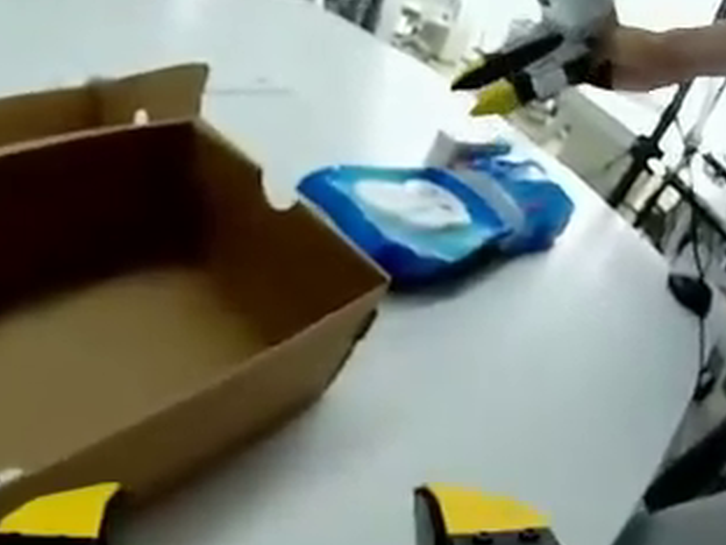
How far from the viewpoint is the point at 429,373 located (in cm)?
31.6

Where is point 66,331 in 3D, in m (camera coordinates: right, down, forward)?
(-0.156, 0.032, 0.226)

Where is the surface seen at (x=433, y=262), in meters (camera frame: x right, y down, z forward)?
(0.051, -0.007, 0.352)

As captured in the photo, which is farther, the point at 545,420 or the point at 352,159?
the point at 352,159

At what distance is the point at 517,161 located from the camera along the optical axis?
518 millimetres

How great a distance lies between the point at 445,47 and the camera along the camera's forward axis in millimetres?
4286

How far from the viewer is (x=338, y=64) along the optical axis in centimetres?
75.3

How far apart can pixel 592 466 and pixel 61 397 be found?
1.114 ft

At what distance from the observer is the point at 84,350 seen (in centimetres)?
22.4

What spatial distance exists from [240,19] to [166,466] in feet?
2.747

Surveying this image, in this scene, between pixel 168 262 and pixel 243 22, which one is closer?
pixel 168 262

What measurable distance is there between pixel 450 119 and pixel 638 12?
441.6 cm

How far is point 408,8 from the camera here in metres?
4.139

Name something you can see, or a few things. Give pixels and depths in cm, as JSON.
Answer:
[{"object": "shoe box", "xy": [1, 334], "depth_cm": 20.6}, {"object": "blue wipes pack", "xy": [410, 203], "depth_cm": 38.8}, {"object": "white counter", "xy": [492, 397], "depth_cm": 32.3}]

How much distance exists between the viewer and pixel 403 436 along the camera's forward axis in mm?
272

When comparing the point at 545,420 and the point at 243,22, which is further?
the point at 243,22

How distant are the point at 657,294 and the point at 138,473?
64.1 centimetres

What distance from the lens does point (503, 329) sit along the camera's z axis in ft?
1.257
